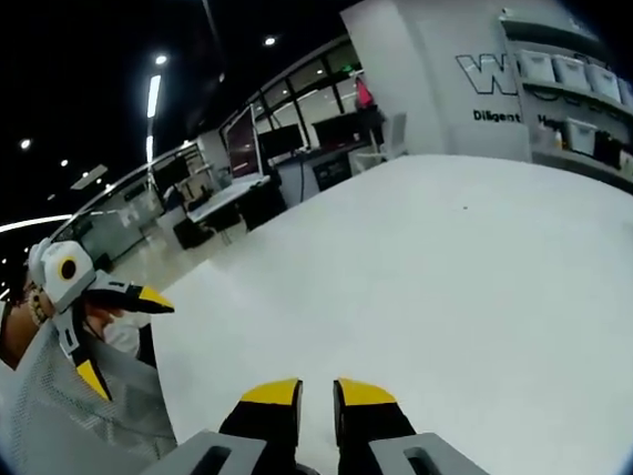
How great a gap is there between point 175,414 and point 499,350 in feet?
1.14

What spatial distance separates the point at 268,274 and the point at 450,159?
0.85m

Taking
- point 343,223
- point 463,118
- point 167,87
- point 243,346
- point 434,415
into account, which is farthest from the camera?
point 167,87

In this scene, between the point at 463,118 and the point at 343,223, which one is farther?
the point at 463,118

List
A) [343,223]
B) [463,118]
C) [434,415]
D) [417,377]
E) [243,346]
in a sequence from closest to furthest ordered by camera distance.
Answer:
1. [434,415]
2. [417,377]
3. [243,346]
4. [343,223]
5. [463,118]

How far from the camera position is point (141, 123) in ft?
9.76

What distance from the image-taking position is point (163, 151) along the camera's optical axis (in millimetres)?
4328

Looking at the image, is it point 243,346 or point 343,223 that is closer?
point 243,346

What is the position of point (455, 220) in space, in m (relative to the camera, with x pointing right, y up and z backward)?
(0.254, 0.038, -0.379)

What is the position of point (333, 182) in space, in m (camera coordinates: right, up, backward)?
(0.161, 0.539, -2.255)

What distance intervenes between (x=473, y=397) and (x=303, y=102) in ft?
14.73

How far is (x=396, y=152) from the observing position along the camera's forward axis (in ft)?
6.43

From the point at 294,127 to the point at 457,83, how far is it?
1.96 meters

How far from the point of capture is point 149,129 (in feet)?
10.83

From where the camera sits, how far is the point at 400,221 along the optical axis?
16.96 inches

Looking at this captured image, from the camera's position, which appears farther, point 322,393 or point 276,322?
point 276,322

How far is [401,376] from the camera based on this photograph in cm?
16.7

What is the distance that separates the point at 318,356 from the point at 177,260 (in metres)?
3.53

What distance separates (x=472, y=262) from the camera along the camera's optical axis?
0.27m

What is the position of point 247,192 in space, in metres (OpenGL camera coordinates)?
(-0.200, 0.134, -0.661)

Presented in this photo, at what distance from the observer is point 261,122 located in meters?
4.55

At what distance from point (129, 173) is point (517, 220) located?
6.11m

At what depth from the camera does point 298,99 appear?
148.75 inches
